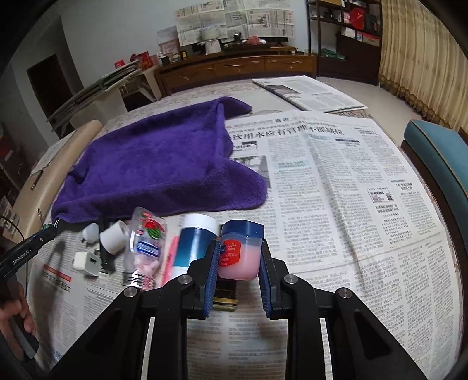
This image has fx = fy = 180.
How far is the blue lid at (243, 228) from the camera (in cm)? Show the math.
Actual span ~ 2.7 cm
Edges: (222, 227), (263, 229)
Span in the image = sqrt((263 - 222)**2 + (229 - 227)**2) = 41 px
Depth = focal length * actual span / span in the image = 180 * 2.7 / 41 = 11.9 cm
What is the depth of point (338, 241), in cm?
14.9
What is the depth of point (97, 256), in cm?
17.1
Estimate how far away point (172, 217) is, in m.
0.19
